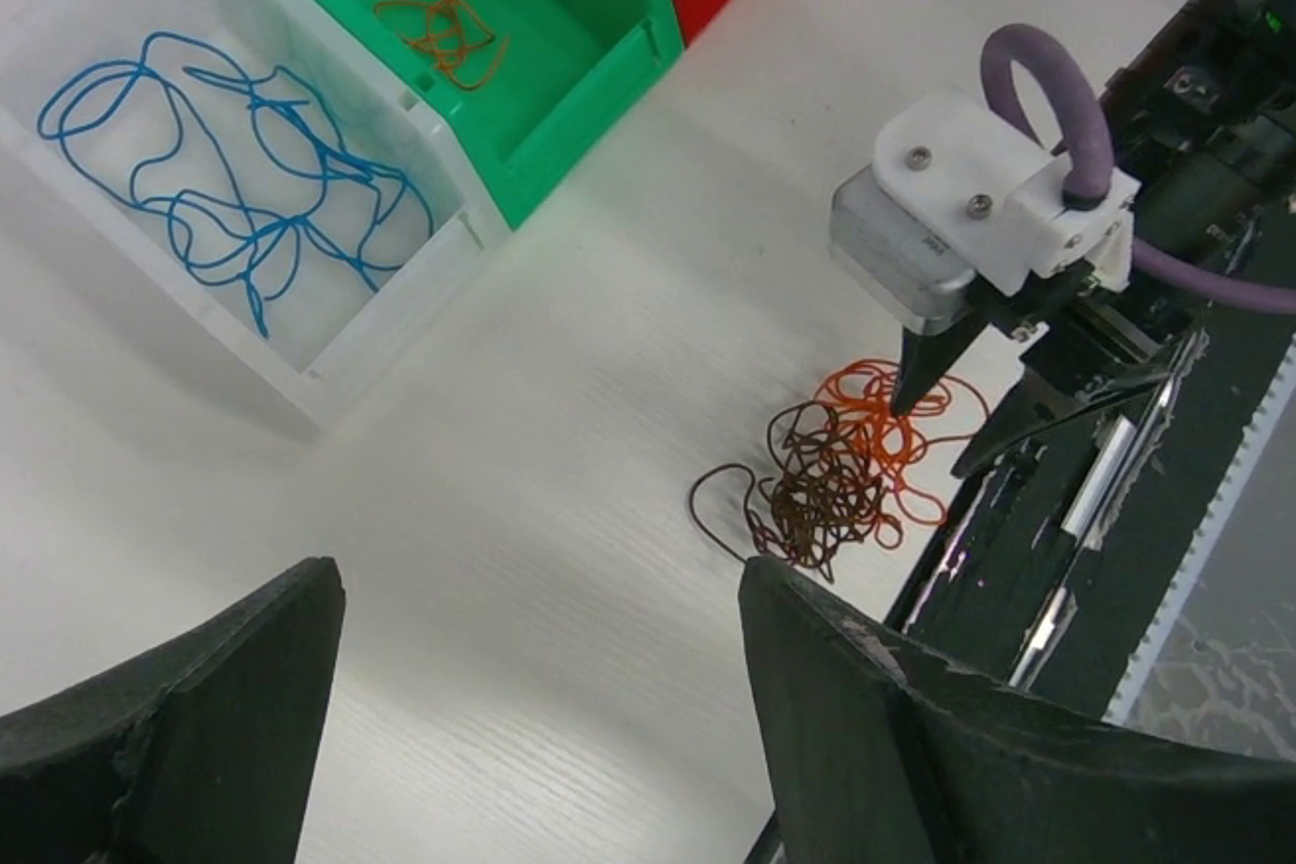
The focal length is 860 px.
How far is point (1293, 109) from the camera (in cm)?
22.6
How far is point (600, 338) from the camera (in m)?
0.411
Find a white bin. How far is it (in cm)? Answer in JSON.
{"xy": [336, 356], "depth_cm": 35.3}
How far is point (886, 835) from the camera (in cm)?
8.6
